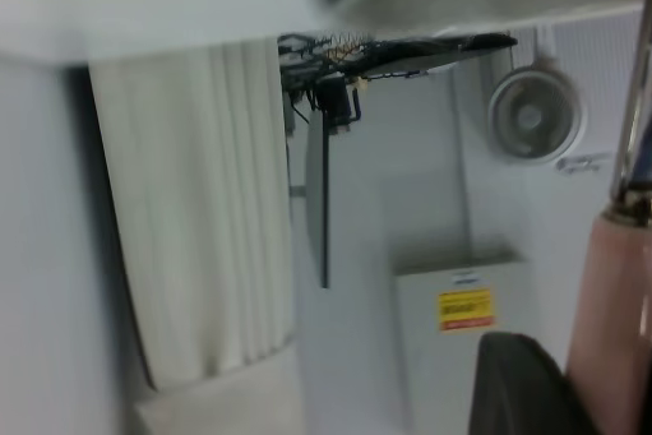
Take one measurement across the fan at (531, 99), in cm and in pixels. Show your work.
Real size ≈ 28.0 cm
Edges: (489, 118), (571, 82)
Apparent size = √((571 - 489)² + (118 - 82)²) = 90 px
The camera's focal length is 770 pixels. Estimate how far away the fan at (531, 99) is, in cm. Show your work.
Distance = focal length · real size / apparent size = 770 · 28.0 / 90 = 239.6 cm
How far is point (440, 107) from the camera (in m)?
2.971
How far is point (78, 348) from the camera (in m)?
0.693
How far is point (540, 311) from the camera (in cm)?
296.1
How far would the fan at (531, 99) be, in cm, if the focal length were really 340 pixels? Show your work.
Distance = focal length · real size / apparent size = 340 · 28.0 / 90 = 105.8 cm
